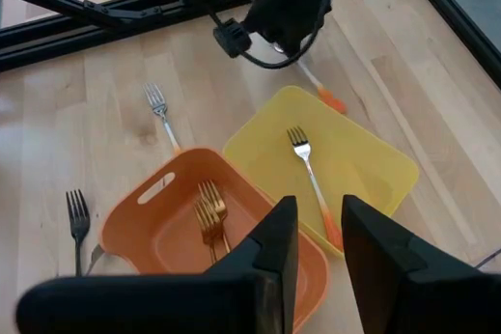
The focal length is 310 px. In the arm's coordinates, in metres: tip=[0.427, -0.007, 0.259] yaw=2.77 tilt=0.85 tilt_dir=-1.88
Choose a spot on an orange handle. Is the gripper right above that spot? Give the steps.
Orange handle: pixel (329, 224)
Going straight down, the gripper lands at: (313, 289)
Gap right in the picture ≈ 0.022 m
Gap up in the picture ≈ 0.076 m
Picture right, in the arm's axes = (cos(yaw), sin(yaw)) = (cos(2.77), sin(2.77)) = (-0.932, 0.363)
Picture up, in the arm's axes = (-sin(yaw), cos(yaw)) = (-0.363, -0.932)
Move = gap right * picture right + gap up * picture up = 0.022 * (-0.932, 0.363) + 0.076 * (-0.363, -0.932) = (-0.048, -0.063) m
Target = tip + move = (0.427, -0.007) + (-0.048, -0.063) = (0.379, -0.070) m
Length of the move = sqrt((-0.048)^2 + (-0.063)^2) = 0.079 m
Lined up (within 0.02 m)? 0.079 >= 0.02, so no
